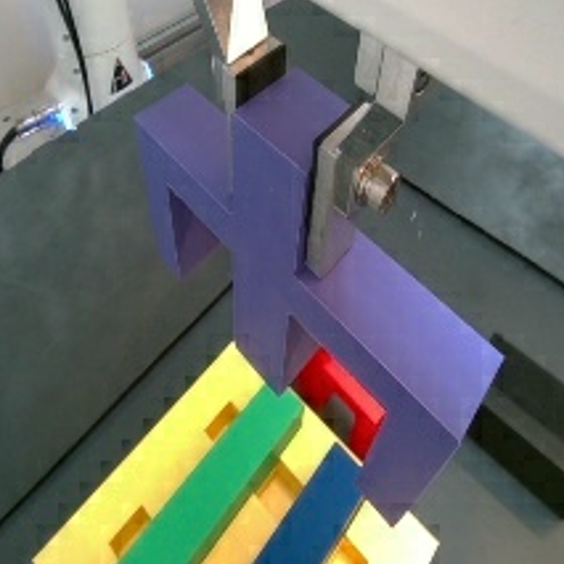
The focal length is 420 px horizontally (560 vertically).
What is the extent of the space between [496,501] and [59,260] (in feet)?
1.535

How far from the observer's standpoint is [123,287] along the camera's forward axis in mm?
446

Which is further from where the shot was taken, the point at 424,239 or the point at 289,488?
the point at 424,239

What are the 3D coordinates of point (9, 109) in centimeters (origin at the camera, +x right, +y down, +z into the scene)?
(-55.2, -26.1, 81.1)

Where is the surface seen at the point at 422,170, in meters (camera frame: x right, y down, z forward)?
(0.211, -0.126, 0.637)

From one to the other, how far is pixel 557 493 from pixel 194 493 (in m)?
0.334

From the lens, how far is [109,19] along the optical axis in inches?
19.02

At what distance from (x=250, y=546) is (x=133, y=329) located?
0.221 metres

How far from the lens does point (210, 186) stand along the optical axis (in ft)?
0.527

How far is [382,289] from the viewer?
142 mm

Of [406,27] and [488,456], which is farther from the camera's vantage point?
[488,456]

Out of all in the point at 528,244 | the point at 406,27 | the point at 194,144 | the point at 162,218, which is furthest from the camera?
the point at 528,244

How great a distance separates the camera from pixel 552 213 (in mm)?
557

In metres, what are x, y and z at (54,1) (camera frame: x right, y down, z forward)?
(-0.258, -0.239, 0.458)

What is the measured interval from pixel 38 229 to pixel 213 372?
0.669ft

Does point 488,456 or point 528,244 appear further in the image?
point 528,244

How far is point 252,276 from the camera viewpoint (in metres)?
0.162

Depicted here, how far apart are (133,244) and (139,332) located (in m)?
0.073

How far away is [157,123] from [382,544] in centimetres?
29.2

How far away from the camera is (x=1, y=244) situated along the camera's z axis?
37.9 cm

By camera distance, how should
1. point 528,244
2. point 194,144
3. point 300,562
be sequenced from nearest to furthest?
point 194,144, point 300,562, point 528,244

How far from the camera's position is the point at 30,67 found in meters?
0.815

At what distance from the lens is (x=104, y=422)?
1.417 feet
